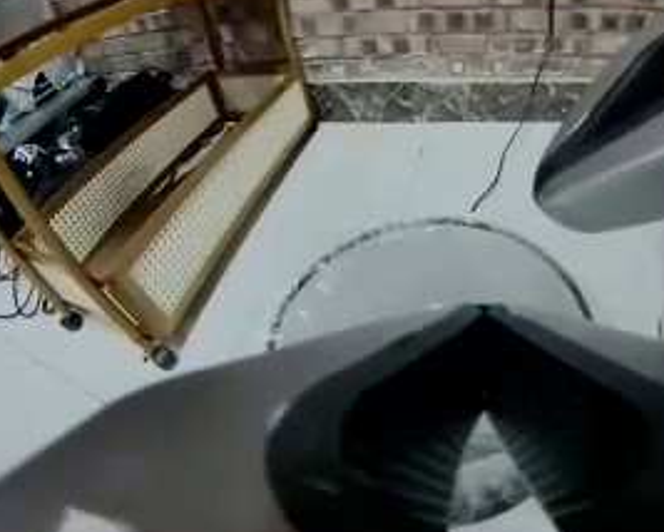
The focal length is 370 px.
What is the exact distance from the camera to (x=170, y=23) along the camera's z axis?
942 mm

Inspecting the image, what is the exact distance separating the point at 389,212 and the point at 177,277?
0.374m

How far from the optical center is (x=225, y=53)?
37.56 inches

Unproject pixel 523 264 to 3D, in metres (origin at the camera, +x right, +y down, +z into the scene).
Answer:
(0.152, 0.006, 0.288)

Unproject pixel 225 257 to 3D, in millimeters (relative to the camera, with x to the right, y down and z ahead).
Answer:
(-194, -11, 736)

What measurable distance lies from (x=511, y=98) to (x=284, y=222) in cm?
58.3

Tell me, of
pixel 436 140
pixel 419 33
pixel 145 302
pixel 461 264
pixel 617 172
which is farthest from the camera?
pixel 436 140

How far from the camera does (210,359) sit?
2.054ft

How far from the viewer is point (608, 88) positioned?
0.350ft

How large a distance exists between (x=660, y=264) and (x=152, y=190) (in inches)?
40.38

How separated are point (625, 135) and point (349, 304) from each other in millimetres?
284

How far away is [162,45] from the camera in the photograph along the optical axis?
1.012m

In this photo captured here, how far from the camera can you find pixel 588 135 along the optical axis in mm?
109

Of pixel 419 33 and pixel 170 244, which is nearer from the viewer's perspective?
pixel 170 244

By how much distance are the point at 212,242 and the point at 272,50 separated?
1.771ft

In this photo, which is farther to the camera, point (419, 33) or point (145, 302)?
point (419, 33)

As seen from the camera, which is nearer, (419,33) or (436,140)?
(419,33)

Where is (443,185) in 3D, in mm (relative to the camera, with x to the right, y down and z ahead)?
(219, -155, 727)

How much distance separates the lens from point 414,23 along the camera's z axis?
2.312 ft

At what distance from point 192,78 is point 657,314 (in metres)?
1.260

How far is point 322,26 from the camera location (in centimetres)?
79.0

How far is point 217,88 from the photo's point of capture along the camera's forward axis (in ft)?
3.182

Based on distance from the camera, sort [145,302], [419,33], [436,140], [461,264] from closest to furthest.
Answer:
[461,264]
[145,302]
[419,33]
[436,140]
